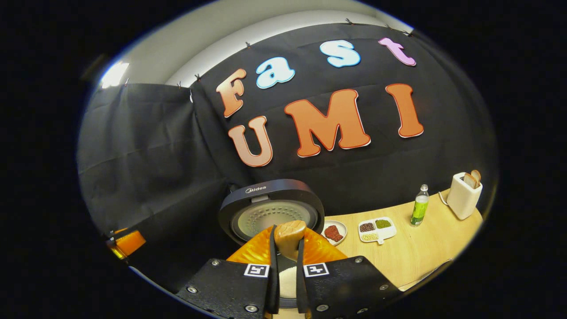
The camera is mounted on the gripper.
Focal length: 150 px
Input: If you measured from the camera, would the spoon near [289, 238] or the point at [340, 151] be closer?
Output: the spoon near [289, 238]
Input: which one is more distant the point at [317, 152] or the point at [301, 204]
Output: the point at [317, 152]
Input: Which is further off, the point at [246, 180] or the point at [250, 73]?
Output: the point at [246, 180]
